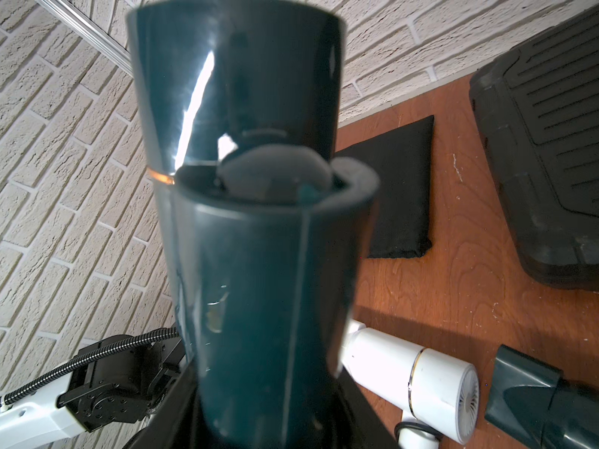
Question: Is the gap between the camera and the spot at pixel (55, 81) smaller than 33 centimeters?
A: Yes
B: No
Answer: B: No

Question: Is it the spot at pixel (422, 403) or the spot at pixel (110, 95) that's farther from the camera?
A: the spot at pixel (422, 403)
B: the spot at pixel (110, 95)
Answer: B: the spot at pixel (110, 95)

Question: Tell me the distance between the spot at pixel (556, 433) and the spot at pixel (523, 111).
A: 6.6 centimeters
B: 27.6 centimeters
C: 56.7 centimeters
D: 13.5 centimeters
Answer: B: 27.6 centimeters

Question: distance camera the spot at pixel (80, 344)
A: 38.4 centimeters
B: 55.0 centimeters
Answer: B: 55.0 centimeters

Question: At what distance from the camera does the spot at pixel (523, 111) appear?
A: 8.1 centimeters
B: 59.1 centimeters
C: 30.5 centimeters
D: 15.8 centimeters
Answer: C: 30.5 centimeters

Question: what depth is the spot at pixel (548, 214) at
A: 25.5 centimeters
B: 53.2 centimeters
Answer: A: 25.5 centimeters

Question: how far the spot at pixel (55, 81) from the spot at pixel (422, 403)
A: 359.0 centimeters
B: 92.6 centimeters
C: 182.3 centimeters
Answer: B: 92.6 centimeters

Question: Tell me the distance from the viewpoint to the spot at pixel (556, 433).
A: 11.6 centimeters
B: 21.9 centimeters
C: 3.2 centimeters
D: 6.1 centimeters
Answer: B: 21.9 centimeters

